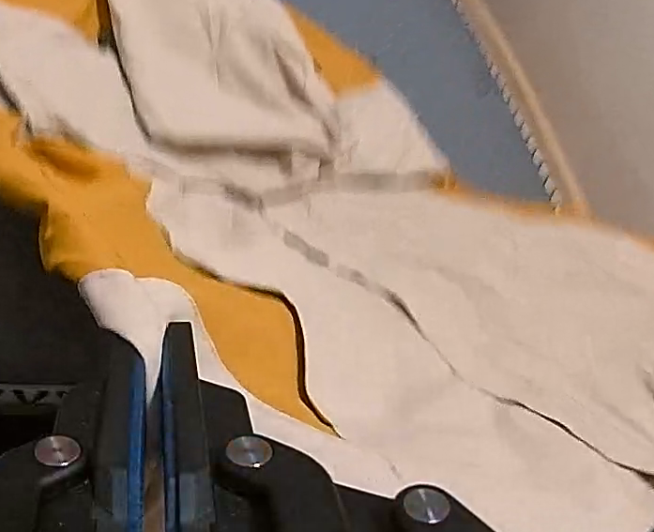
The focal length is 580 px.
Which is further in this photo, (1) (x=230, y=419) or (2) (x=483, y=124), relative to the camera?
(2) (x=483, y=124)

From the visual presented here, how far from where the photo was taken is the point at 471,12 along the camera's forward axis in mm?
1288

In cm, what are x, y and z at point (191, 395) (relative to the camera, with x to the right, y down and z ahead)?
(-2.3, 2.3, 9.9)

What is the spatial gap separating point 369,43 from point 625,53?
0.861 meters

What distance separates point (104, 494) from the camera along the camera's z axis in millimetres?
74

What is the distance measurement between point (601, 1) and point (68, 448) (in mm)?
1642

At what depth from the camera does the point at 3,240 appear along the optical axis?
36.4cm

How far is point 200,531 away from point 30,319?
0.337m

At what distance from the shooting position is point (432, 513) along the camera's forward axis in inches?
3.07

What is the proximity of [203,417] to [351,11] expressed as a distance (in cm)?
91.5

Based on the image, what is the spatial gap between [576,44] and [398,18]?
690mm

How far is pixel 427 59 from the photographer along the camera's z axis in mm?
1002

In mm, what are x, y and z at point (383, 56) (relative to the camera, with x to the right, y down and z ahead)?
(102, -327, 887)

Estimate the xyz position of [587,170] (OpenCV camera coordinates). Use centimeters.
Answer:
(68.9, -21.2, 137.9)

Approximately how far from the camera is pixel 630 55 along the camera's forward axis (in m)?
1.288

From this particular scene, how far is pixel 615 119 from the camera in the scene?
1.324 m

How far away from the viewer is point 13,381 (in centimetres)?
33.3

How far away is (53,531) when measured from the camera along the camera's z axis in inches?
2.63

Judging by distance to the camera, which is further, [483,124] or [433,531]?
[483,124]

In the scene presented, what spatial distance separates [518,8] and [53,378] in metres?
1.591
